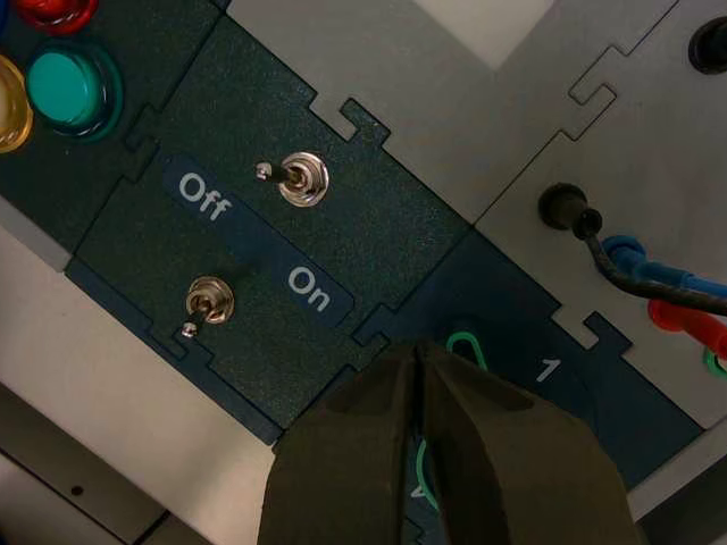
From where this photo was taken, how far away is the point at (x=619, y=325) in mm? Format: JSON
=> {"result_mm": 144}
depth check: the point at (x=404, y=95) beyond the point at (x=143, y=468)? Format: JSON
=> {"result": false}
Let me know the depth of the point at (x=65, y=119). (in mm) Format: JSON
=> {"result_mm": 153}
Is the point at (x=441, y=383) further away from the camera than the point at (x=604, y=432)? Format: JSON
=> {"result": false}
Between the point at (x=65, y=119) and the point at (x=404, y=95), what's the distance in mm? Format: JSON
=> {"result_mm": 106}
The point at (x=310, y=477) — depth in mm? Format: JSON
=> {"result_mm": 71}
